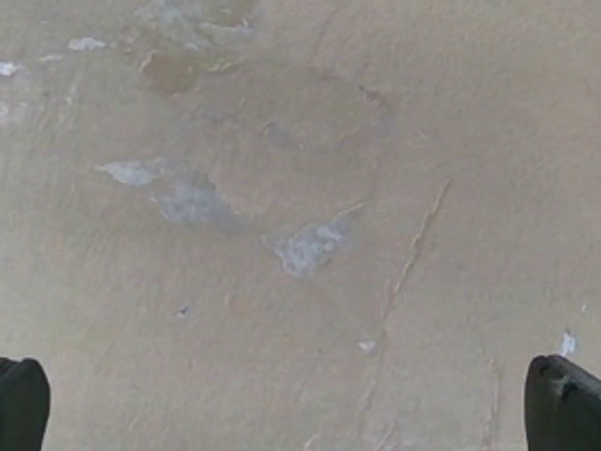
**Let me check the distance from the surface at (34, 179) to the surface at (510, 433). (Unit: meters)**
Close to 0.160 m.

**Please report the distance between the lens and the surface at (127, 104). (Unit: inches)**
The surface at (127, 104) sits about 9.6 in away.

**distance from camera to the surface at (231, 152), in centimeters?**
25.1 cm.

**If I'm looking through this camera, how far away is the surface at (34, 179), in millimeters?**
It's about 243 mm away.

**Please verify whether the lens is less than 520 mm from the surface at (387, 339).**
Yep.

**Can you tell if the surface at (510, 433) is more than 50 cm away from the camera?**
Nope.

